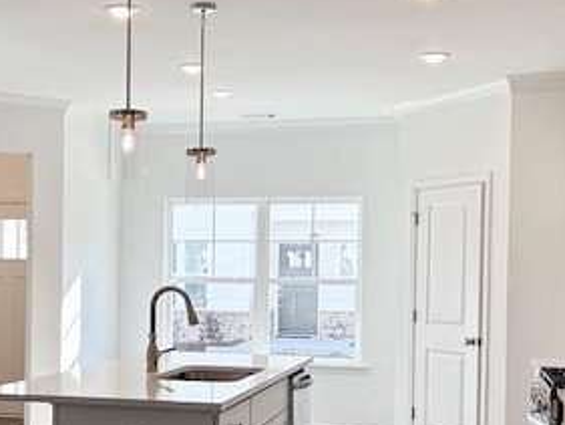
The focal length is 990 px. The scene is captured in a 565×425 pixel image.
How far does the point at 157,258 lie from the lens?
27.6 ft

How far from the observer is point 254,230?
8.26m

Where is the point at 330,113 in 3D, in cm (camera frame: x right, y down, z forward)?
(36, -76, 781)

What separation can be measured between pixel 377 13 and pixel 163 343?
433cm

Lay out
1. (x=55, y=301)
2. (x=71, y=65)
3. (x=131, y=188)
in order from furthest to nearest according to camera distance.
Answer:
(x=131, y=188) > (x=55, y=301) > (x=71, y=65)

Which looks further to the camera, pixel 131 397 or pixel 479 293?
pixel 479 293

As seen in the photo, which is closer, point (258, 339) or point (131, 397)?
point (131, 397)

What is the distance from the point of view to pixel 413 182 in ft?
23.8

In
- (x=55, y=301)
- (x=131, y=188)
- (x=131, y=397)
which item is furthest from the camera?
(x=131, y=188)

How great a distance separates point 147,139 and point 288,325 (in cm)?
198

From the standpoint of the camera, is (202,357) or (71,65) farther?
(71,65)

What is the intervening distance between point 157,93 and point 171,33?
1.86 m

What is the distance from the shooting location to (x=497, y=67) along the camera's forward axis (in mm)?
6023

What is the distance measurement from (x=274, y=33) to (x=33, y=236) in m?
2.83

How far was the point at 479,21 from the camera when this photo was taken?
4.93 meters

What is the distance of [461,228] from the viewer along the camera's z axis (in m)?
6.75

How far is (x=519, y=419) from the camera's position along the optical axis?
20.6 ft

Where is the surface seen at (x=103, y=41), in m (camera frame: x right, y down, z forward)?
(-0.96, -0.92, 5.30)

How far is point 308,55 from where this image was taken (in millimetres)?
5679

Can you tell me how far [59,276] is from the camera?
23.3 ft

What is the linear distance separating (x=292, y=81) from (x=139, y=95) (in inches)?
48.2

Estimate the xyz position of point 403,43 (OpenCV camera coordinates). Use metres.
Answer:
(0.63, -0.89, 5.40)

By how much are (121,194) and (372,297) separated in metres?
2.33
